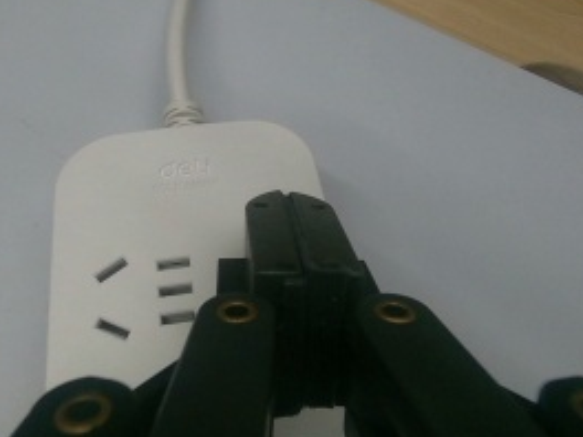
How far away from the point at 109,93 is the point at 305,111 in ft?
0.239

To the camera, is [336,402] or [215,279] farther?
[215,279]

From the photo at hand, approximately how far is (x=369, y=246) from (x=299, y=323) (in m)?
0.080

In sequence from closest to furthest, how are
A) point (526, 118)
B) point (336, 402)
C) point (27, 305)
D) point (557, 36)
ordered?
point (336, 402) < point (27, 305) < point (526, 118) < point (557, 36)

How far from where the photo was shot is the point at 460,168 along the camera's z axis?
0.171 m

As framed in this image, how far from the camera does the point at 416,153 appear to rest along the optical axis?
0.565ft

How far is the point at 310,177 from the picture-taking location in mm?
126

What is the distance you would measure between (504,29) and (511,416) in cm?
22.5

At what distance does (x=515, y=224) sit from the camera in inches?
6.45

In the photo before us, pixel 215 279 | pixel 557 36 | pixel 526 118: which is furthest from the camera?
pixel 557 36

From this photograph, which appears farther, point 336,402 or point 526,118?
point 526,118

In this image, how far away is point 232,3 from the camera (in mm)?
197

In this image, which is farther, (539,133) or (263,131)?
(539,133)

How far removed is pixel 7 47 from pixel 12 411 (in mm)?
136

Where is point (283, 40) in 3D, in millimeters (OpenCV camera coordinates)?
(-3, -71, 190)

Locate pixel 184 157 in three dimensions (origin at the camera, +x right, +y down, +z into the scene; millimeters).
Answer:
(-28, -16, 124)

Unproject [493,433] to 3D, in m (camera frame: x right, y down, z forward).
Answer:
(0.021, 0.022, 0.053)

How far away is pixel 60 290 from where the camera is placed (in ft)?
0.338

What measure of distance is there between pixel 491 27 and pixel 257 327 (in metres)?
0.221

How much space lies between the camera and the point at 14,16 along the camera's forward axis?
7.16 inches

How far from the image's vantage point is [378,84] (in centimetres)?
18.5

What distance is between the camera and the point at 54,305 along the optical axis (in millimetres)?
101

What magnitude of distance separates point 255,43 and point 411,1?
0.096 metres
